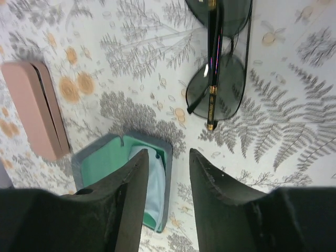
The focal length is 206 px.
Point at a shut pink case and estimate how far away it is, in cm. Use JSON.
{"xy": [36, 110], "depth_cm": 30.4}
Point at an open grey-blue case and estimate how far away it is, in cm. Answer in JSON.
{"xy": [84, 168], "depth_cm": 22.0}
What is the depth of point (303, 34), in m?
0.148
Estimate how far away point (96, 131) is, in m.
0.309
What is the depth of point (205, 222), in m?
0.084
